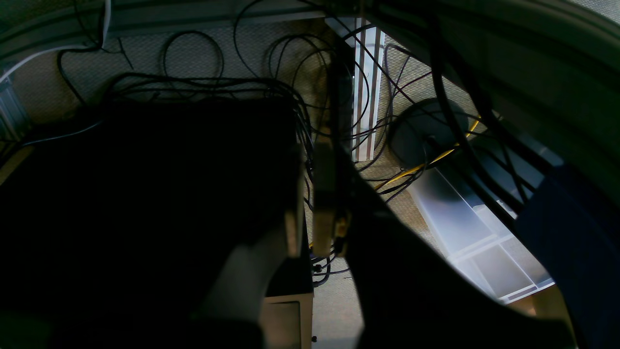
**Range to the spot at pixel (120, 23)?
a. 1928 mm b. 3938 mm c. 462 mm d. 944 mm**
c

**Which is at less depth: the spot at pixel (316, 39) or the spot at pixel (603, 267)?
a. the spot at pixel (603, 267) b. the spot at pixel (316, 39)**
a

**Please determine whether the spot at pixel (428, 180) is closer to the camera than the spot at pixel (388, 66).
a. Yes b. No**
b

**Looking at this photo, what's the depth of the spot at pixel (233, 38)?
a. 2535 mm b. 528 mm c. 5556 mm d. 1156 mm**
b

**How far apart are the spot at pixel (603, 267) and the spot at pixel (233, 38) in real space, point to point?
a. 599 mm b. 146 mm c. 296 mm**
a

**How far back from the lens is the spot at pixel (15, 21)?
a. 264 mm b. 455 mm c. 1350 mm d. 783 mm**
b

